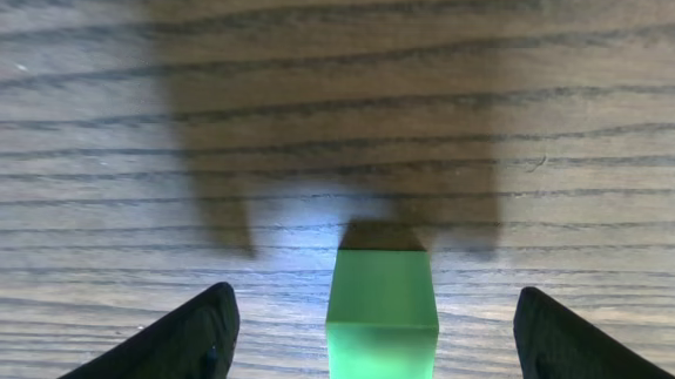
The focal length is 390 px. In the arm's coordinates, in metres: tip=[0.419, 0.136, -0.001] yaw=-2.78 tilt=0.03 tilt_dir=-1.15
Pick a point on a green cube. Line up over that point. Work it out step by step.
Green cube: pixel (382, 318)
Going straight down, the gripper lands at: (375, 306)
Offset right in the picture ~ 0.002 m
Offset up in the picture ~ 0.006 m, after correcting for the viewing angle (in raw pixels, the point is below the landing spot)
Picture right, in the arm's axes = (cos(yaw), sin(yaw)) = (cos(-2.78), sin(-2.78)) = (-0.935, -0.354)
Picture up, in the arm's axes = (-sin(yaw), cos(yaw)) = (0.354, -0.935)
Move = offset right * picture right + offset up * picture up = 0.002 * (-0.935, -0.354) + 0.006 * (0.354, -0.935) = (0.000, -0.006) m
New position = tip + move = (0.419, 0.136) + (0.000, -0.006) = (0.419, 0.130) m
Distance to move = sqrt(0.000**2 + (-0.006)**2) = 0.006 m
Lined up already (within 0.02 m)? 0.006 < 0.02, so yes
